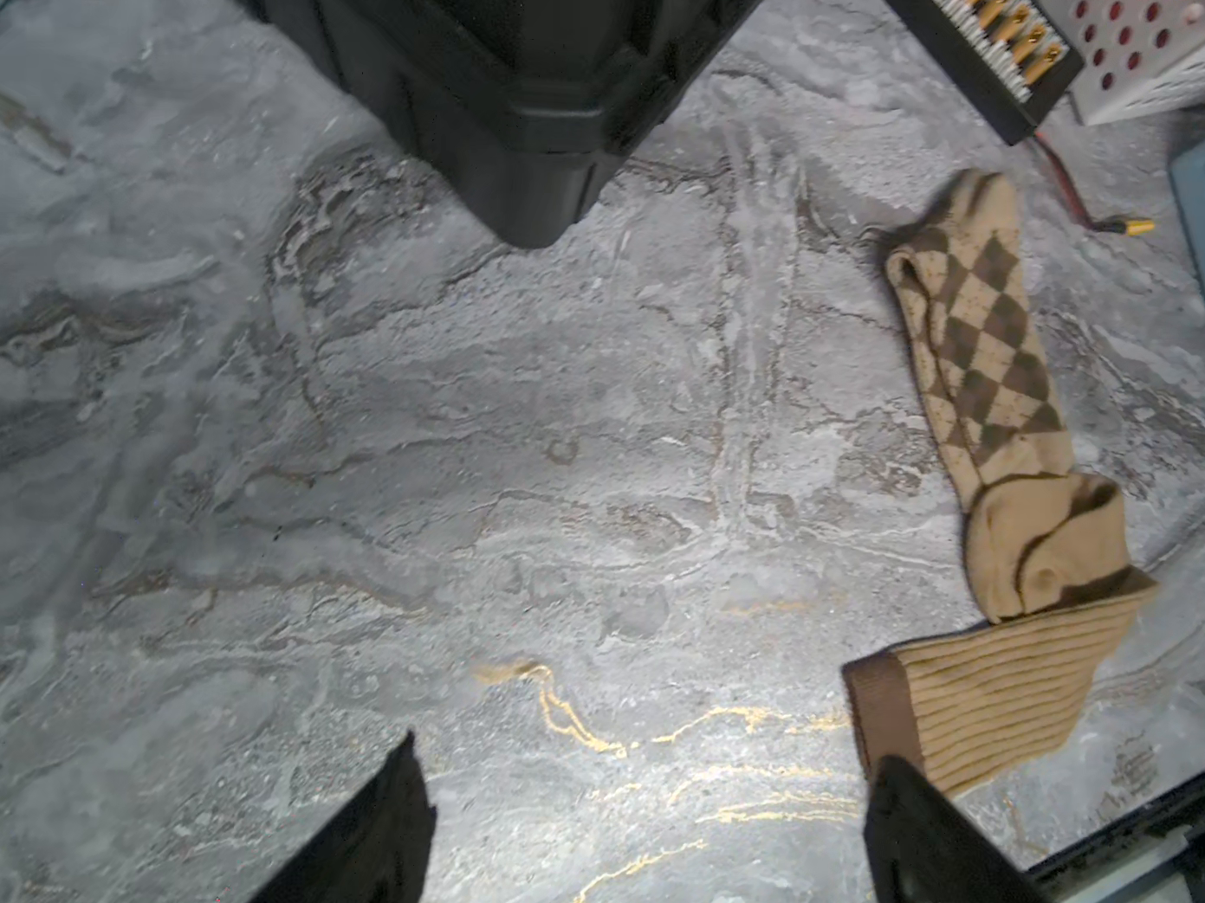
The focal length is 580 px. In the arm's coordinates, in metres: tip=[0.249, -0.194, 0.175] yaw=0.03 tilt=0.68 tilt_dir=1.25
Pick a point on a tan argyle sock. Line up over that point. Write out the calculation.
Tan argyle sock: pixel (955, 272)
Where the gripper would land: (549, 652)
Error right in the picture ≈ 0.205 m
Error up in the picture ≈ 0.179 m
Picture right, in the arm's axes = (cos(yaw), sin(yaw)) = (cos(0.03), sin(0.03)) = (1.000, 0.030)
Picture up, in the arm's axes = (-sin(yaw), cos(yaw)) = (-0.030, 1.000)
Move = error right × picture right + error up × picture up = 0.205 × (1.000, 0.030) + 0.179 × (-0.030, 1.000) = (0.200, 0.185) m
Goal = tip + move = (0.249, -0.194) + (0.200, 0.185) = (0.449, -0.009) m
Length of the move = √(0.200² + 0.185²) = 0.272 m
Lined up to begin with (within 0.02 m)? 0.272 ≥ 0.02, so no
